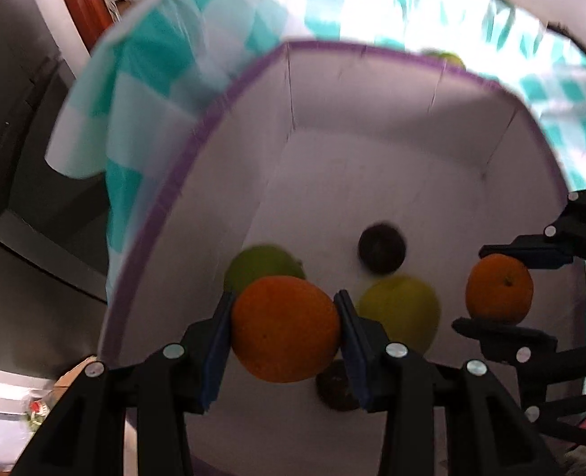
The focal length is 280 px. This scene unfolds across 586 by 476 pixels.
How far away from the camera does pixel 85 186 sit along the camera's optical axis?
43.5cm

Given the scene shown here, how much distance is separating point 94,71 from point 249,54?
15.4cm

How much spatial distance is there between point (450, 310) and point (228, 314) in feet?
0.642

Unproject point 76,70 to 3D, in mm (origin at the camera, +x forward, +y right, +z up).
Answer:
(589, -738, 571)

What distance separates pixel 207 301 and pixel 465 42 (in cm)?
55.9

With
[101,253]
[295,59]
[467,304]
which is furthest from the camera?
[101,253]

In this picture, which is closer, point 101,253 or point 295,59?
point 295,59

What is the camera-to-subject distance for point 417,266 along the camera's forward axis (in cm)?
22.8

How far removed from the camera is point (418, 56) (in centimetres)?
19.9

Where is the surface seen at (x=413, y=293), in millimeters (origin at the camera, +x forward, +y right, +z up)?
(168, 80, -37)

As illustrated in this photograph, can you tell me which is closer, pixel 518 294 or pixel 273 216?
pixel 518 294

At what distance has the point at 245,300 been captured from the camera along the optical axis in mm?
103

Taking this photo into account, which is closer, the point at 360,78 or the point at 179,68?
the point at 179,68

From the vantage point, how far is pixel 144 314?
0.426 ft

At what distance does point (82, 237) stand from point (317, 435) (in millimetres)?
471

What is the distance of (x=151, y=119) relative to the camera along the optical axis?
0.153m

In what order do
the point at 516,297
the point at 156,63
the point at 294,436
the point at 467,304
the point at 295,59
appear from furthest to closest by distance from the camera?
the point at 295,59, the point at 294,436, the point at 156,63, the point at 467,304, the point at 516,297

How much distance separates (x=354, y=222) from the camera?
252mm

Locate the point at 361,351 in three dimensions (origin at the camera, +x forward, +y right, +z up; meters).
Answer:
(0.083, 0.022, -0.037)

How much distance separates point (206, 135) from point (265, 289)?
0.389 ft

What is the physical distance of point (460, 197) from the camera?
0.256 meters

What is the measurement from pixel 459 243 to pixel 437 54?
32.1 cm

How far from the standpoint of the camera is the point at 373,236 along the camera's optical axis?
21.6 centimetres
